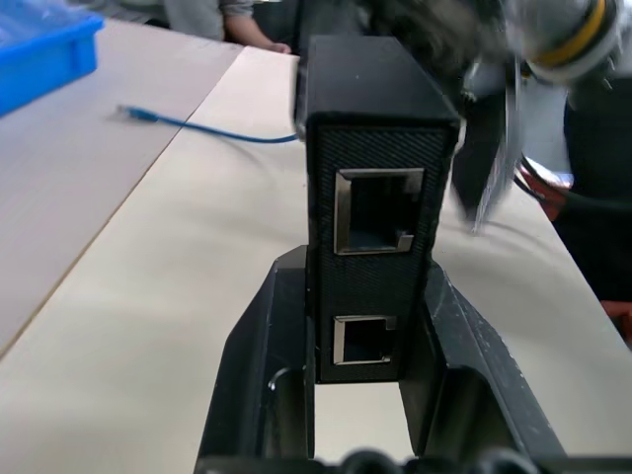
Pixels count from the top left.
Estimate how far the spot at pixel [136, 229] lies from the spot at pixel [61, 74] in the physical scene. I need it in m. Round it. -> about 0.25 metres
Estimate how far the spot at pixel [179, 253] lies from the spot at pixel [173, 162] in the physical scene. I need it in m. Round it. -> about 0.12 metres
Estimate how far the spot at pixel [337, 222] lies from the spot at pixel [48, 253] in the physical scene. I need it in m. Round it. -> about 0.26 metres
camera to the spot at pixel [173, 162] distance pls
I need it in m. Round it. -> about 0.34 metres
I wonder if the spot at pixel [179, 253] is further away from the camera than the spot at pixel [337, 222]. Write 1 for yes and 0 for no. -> 1
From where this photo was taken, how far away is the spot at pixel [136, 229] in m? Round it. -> about 0.28 metres
